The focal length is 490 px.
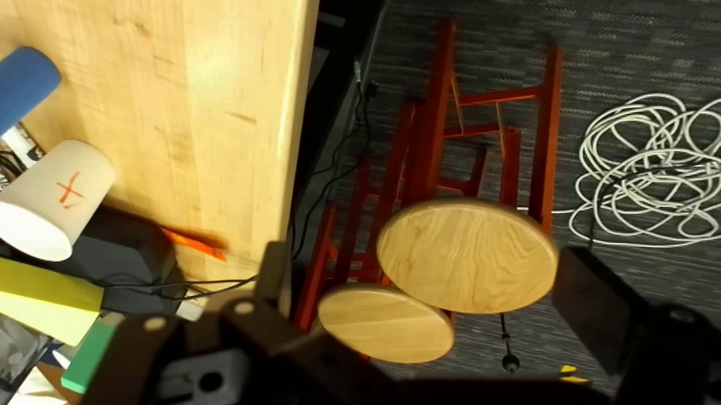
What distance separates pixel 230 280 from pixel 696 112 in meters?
1.440

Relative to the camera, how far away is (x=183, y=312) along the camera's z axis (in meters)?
0.584

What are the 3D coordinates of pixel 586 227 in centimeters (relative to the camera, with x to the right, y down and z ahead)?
(83.7, 9.6, 185.5)

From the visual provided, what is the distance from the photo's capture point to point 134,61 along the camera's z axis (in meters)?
0.349

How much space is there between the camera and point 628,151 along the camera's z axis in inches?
61.61

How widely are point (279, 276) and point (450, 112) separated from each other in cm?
143.4

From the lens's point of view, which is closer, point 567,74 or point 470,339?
point 567,74

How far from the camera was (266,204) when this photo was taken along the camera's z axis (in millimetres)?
436

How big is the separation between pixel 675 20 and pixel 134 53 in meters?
1.359

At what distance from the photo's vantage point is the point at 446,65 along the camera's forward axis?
123.1 cm

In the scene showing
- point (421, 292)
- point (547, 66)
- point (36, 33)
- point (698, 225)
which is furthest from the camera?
point (698, 225)

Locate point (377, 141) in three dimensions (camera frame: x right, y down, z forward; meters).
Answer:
(0.058, -0.215, 1.729)

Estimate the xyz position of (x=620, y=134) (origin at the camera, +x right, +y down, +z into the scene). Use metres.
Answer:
(0.791, -0.207, 1.528)

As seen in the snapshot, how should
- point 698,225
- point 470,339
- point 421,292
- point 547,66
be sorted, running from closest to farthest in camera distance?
point 421,292 → point 547,66 → point 698,225 → point 470,339

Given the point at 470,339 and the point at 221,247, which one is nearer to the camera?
the point at 221,247

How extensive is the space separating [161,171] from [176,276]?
0.555 feet

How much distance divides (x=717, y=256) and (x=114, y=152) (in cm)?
208.8

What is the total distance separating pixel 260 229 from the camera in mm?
466

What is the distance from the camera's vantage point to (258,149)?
1.268 feet

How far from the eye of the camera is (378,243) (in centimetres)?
98.5

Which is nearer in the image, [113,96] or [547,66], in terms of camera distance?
[113,96]

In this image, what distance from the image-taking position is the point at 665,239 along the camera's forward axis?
182.5cm

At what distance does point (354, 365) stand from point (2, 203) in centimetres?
40.1
